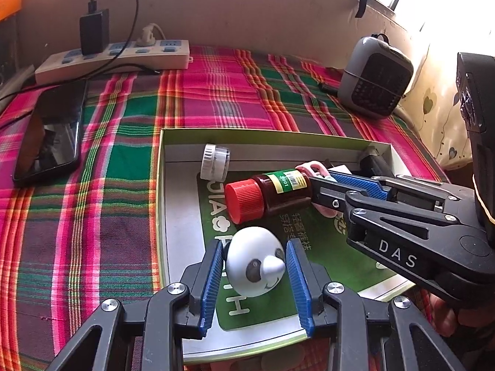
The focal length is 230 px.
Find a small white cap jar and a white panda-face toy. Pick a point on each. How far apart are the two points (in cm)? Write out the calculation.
Small white cap jar: pixel (215, 161), depth ≈ 15.7 cm
White panda-face toy: pixel (255, 266), depth ≈ 10.6 cm
Gap across the image ≈ 6.3 cm
Depth gap = 15.7 - 10.6 = 5.1 cm
Straight-line distance = √(gap across the image² + depth gap²) = √(6.3² + 5.1²) = 8.1 cm
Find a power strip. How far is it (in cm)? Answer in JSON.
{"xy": [95, 62], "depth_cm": 22.2}
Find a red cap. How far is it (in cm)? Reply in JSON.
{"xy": [246, 201], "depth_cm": 13.9}
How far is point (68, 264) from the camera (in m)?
0.106
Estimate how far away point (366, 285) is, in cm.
15.0
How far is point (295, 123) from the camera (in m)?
0.261
